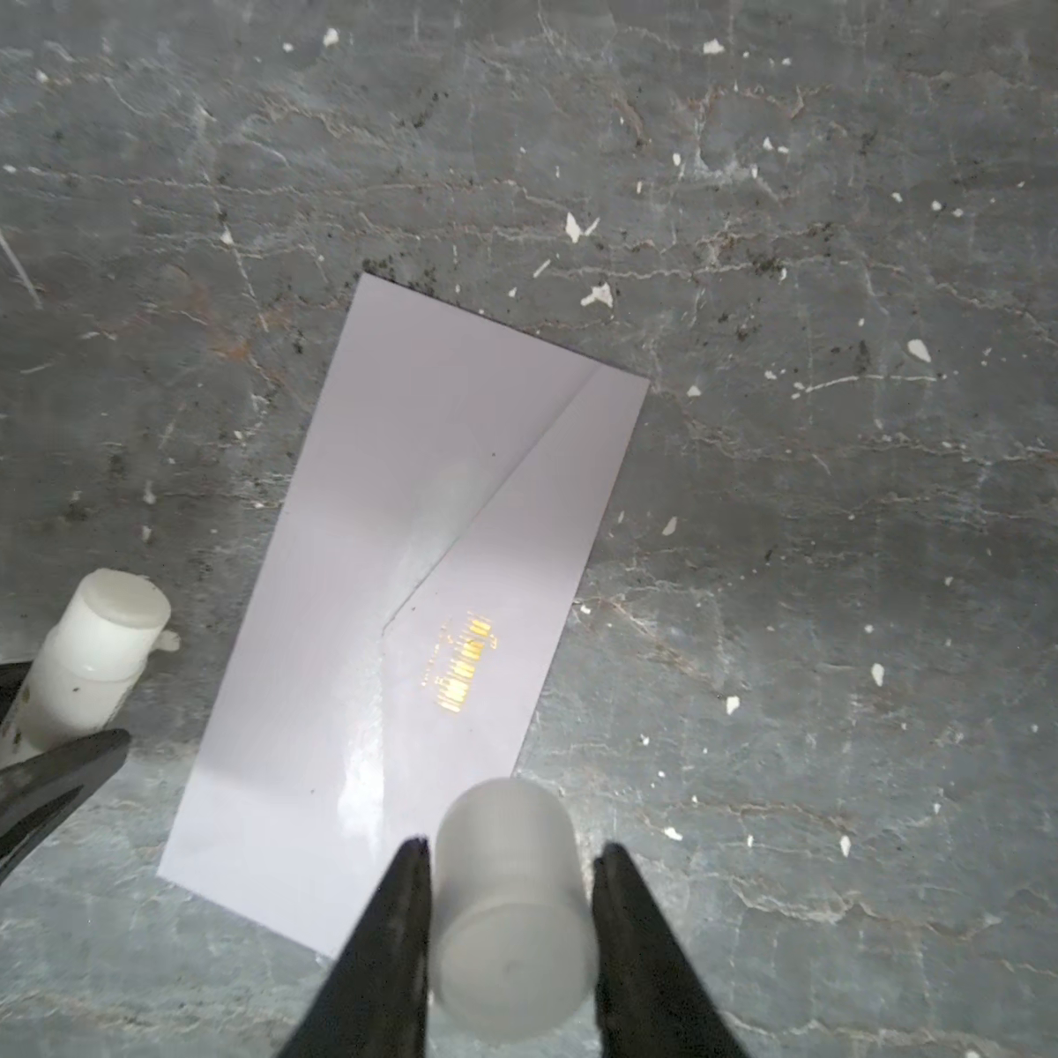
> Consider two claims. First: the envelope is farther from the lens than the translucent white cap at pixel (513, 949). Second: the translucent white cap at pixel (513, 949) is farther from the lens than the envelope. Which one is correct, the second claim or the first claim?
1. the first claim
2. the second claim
1
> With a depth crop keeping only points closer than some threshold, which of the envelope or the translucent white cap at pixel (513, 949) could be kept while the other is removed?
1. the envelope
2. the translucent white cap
2
